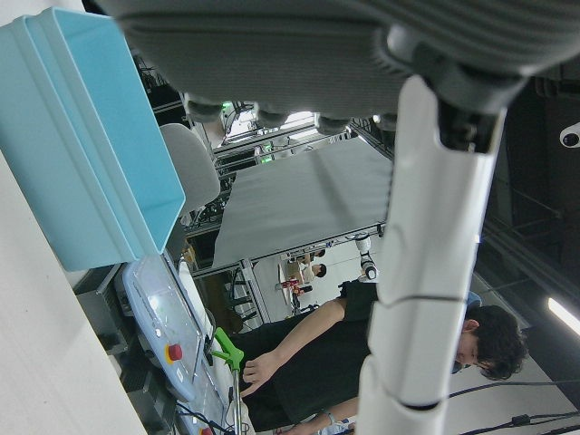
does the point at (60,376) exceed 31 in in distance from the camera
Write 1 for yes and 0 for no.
0
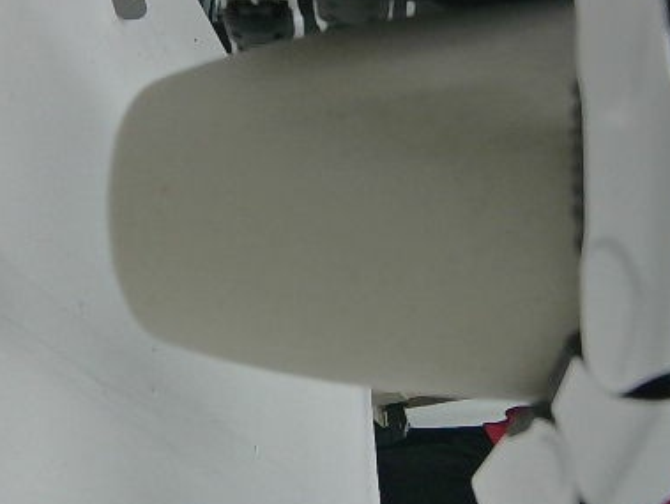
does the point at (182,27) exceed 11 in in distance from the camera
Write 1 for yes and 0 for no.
1
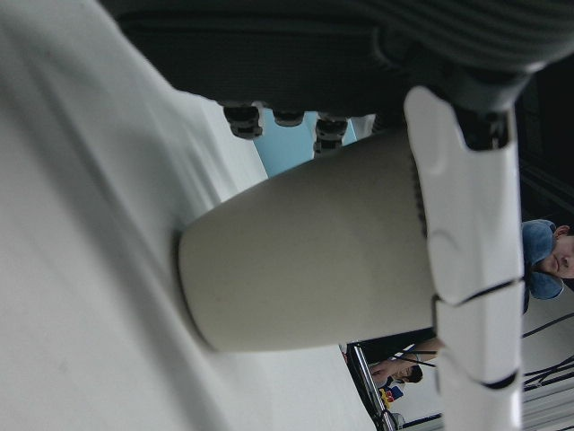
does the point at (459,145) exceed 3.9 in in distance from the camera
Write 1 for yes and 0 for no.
0
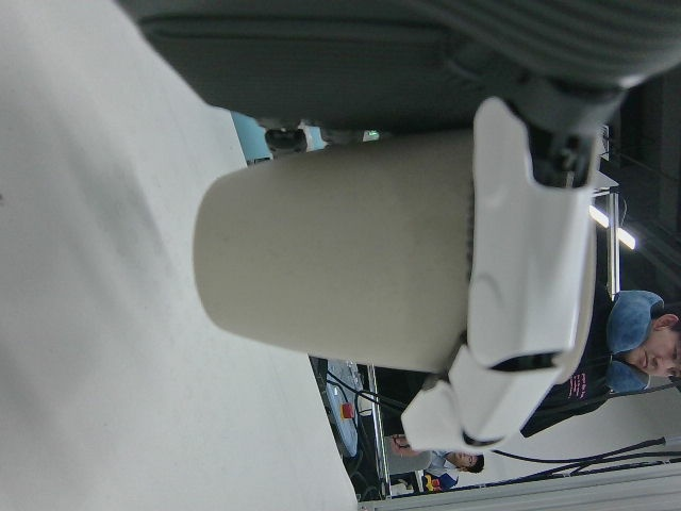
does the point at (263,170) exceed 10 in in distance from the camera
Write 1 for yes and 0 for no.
0
